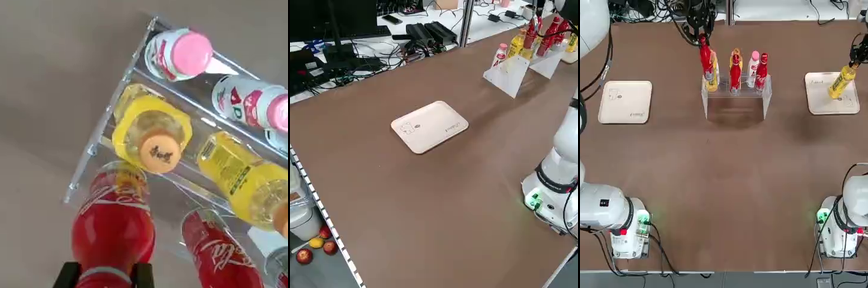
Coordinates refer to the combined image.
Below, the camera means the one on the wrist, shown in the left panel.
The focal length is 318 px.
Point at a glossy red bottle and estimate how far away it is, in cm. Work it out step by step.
Pixel: (112, 234)
Endpoints: (74, 257), (149, 258)
Size in the image = sqrt((149 - 74)**2 + (258 - 257)**2) = 75 px
Real size ~ 3.9 cm
Depth = focal length * real size / size in the image = 318 * 3.9 / 75 = 16.5 cm
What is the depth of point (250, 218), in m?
0.289
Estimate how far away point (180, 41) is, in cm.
29.8
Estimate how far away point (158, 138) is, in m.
0.219
